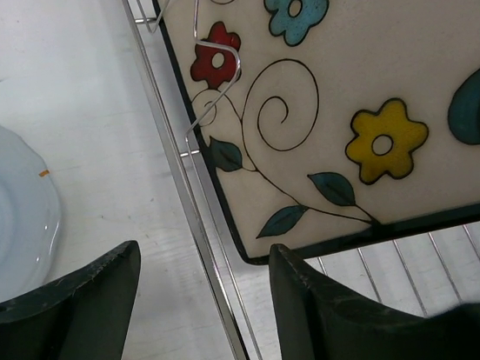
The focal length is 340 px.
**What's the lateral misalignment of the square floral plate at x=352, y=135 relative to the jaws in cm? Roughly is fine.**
right 6 centimeters

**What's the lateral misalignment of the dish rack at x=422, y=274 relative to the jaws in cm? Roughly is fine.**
right 17 centimeters

